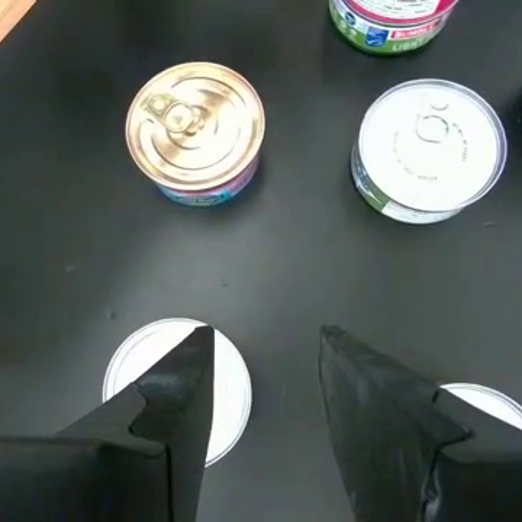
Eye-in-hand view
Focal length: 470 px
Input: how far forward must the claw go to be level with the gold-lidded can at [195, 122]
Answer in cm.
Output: Around 20.2cm
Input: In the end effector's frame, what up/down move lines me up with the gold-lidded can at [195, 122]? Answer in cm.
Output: Up by 3.9cm
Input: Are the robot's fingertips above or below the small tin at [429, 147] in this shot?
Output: Below
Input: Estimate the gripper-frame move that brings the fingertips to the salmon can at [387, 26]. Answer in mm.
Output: Right by 103mm, up by 97mm, forward by 237mm
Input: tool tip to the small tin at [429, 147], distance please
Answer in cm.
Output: Around 23.0cm
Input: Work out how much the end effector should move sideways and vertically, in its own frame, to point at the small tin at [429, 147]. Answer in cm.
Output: Right by 12.2cm, up by 2.6cm
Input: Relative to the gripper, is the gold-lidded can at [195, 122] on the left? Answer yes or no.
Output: Yes
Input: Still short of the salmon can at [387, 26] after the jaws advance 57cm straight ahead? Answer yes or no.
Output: No
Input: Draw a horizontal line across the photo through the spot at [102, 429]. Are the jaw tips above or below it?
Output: Above
